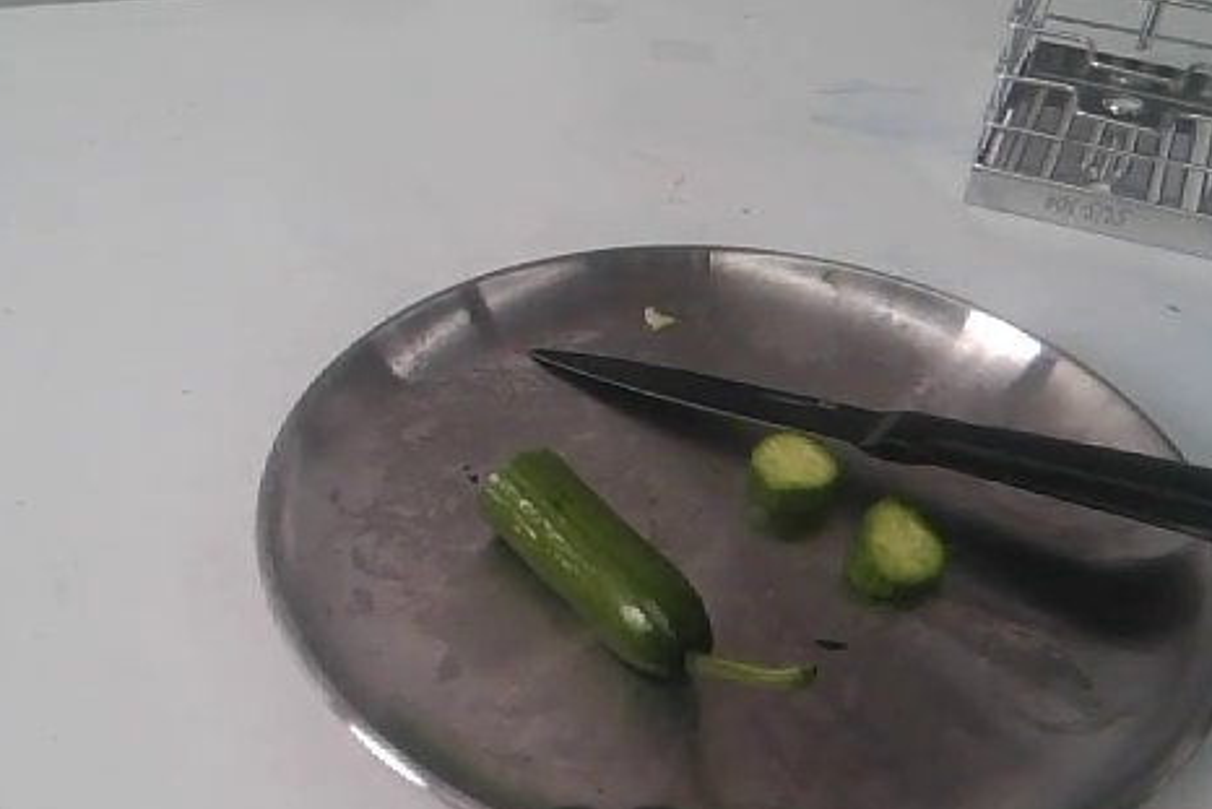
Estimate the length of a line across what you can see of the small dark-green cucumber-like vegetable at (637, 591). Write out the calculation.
Physical span ≈ 2.5 cm
Opposite edges: (600, 636), (665, 558)
Apparent span = √((665 − 600)² + (636 − 558)²) = 102 px
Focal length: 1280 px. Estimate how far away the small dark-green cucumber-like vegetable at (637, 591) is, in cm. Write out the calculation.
Depth = focal length × physical span / apparent span = 1280 × 2.5 / 102 = 31.4 cm
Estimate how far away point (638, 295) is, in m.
0.435
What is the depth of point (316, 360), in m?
0.413
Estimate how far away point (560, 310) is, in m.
0.426
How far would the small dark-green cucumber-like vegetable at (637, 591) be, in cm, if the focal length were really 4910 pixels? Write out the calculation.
Depth = focal length × physical span / apparent span = 4910 × 2.5 / 102 = 120.3 cm
